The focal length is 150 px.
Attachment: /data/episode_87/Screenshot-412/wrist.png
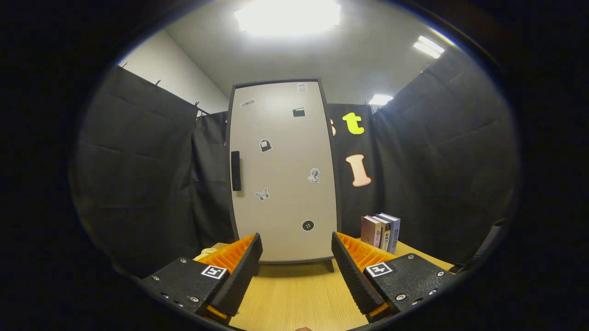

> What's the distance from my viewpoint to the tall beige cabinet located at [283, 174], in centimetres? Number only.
45.1
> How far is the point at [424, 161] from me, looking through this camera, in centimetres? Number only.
65.4
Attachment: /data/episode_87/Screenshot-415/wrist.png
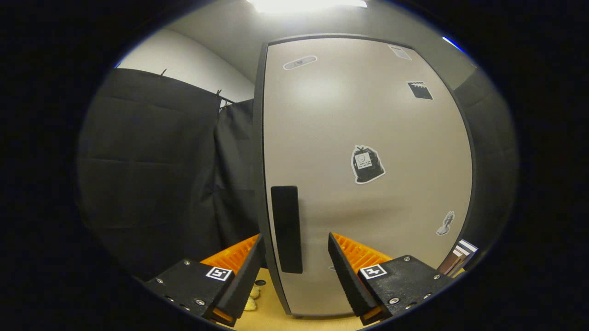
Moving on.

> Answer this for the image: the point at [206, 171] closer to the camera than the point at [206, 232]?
No.
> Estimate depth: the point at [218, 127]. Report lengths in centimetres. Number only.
105.3
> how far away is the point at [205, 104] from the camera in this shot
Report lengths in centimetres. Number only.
97.7
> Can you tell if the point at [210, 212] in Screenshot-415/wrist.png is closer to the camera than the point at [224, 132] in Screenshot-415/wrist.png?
Yes.
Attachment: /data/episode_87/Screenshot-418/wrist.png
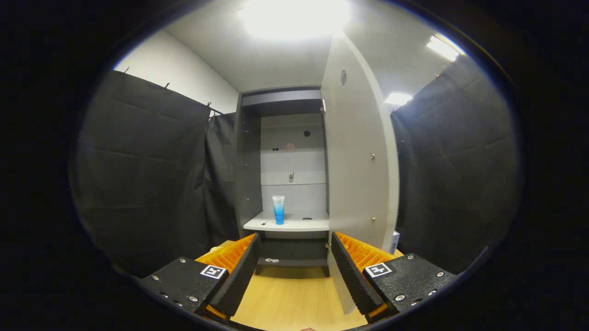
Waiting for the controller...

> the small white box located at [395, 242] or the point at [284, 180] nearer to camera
small white box located at [395, 242]
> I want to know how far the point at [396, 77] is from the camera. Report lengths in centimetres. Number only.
148.7
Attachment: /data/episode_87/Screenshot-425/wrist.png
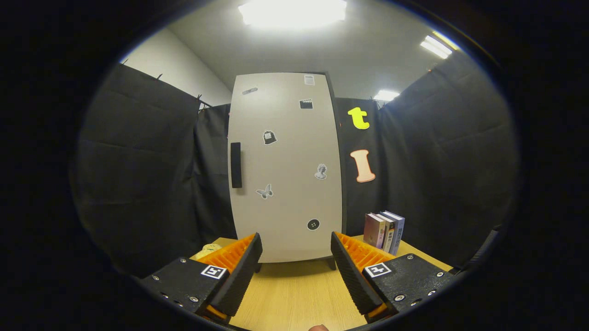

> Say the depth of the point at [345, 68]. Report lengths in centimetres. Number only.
168.7
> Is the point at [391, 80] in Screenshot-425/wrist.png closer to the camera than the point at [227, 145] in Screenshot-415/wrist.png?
No.
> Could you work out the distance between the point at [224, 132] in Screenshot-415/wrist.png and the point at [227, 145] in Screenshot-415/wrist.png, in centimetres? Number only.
15.0
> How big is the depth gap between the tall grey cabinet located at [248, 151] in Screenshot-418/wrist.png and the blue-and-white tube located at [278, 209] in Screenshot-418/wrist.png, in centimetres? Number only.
8.8
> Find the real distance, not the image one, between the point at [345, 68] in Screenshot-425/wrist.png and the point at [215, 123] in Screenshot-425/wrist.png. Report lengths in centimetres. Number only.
203.2
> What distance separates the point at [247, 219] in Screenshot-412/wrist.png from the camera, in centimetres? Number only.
42.3
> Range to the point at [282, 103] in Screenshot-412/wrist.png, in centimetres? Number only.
48.6
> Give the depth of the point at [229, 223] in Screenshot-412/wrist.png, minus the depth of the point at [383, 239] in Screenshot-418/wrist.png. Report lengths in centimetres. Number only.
89.4
